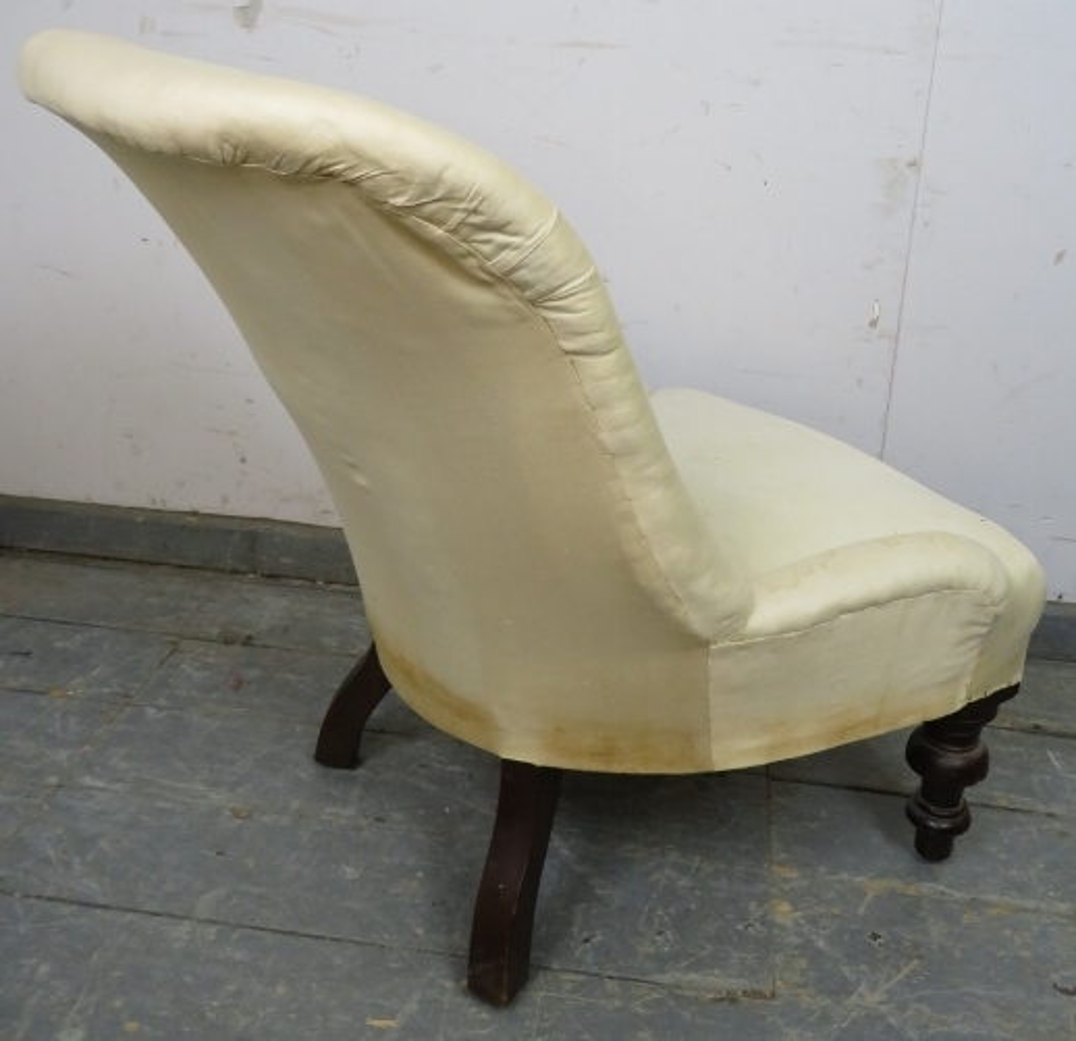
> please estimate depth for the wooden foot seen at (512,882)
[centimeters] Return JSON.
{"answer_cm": 176.3}
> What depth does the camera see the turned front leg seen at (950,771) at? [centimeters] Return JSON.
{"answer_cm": 189.3}
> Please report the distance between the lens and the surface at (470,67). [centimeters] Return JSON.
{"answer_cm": 220.2}
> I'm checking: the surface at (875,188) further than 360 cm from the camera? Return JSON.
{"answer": false}
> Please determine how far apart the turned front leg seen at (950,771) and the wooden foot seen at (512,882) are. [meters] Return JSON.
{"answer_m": 0.474}
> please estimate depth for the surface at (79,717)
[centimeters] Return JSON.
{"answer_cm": 220.9}
